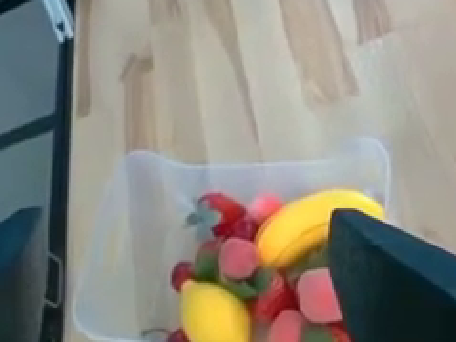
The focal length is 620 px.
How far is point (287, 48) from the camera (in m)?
0.551
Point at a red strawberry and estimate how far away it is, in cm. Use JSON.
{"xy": [218, 211], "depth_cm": 44.6}
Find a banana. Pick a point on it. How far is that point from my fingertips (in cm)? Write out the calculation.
Where the fingertips would meet: at (208, 236), depth: about 10.9 cm
Banana: at (290, 235), depth: about 41.0 cm
Ahead = object depth - fingertip depth = 41.0 - 10.9 = 30.1 cm
Right of the fingertips: about 8.3 cm
Down from the fingertips: about 5.1 cm
Total distance = sqrt(ahead^2 + right^2 + down^2) = sqrt(30.1^2 + 8.3^2 + 5.1^2) = 31.6 cm
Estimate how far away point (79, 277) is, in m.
0.523
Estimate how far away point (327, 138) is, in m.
0.481
